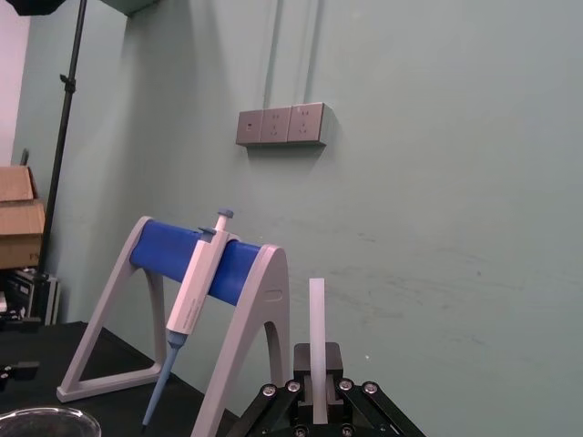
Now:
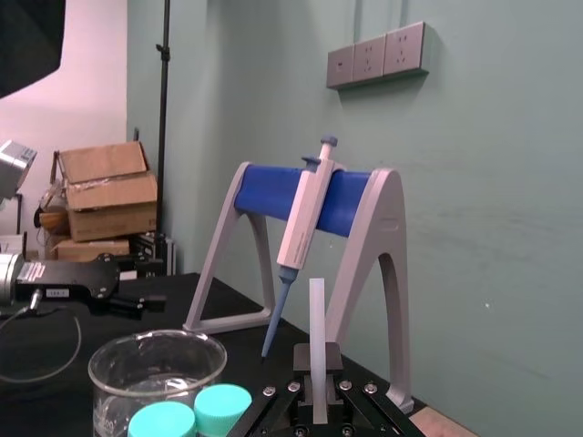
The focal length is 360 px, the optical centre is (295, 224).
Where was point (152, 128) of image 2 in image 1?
[46, 154]
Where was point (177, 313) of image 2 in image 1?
[51, 373]
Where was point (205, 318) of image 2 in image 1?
[85, 378]
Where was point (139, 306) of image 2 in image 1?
[4, 375]
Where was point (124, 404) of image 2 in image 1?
out of view
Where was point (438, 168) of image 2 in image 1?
[330, 231]
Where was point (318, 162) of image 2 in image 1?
[213, 233]
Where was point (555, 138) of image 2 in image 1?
[420, 216]
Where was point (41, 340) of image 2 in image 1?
out of view
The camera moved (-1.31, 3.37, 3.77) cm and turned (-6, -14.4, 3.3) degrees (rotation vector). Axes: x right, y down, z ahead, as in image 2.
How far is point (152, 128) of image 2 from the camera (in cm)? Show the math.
In image 1: (46, 154)
Lens distortion: small
Without the rotation = (46, 154) rotated by (6, 14.4, -3.3) degrees = (154, 136)
Shift in y = 136 − 128 = 8 px, too small to triangulate
Depth by eye ≈ 209.5 cm
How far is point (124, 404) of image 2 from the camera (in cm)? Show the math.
In image 1: out of view, so can't triangulate
Depth by eye ≈ 21.5 cm
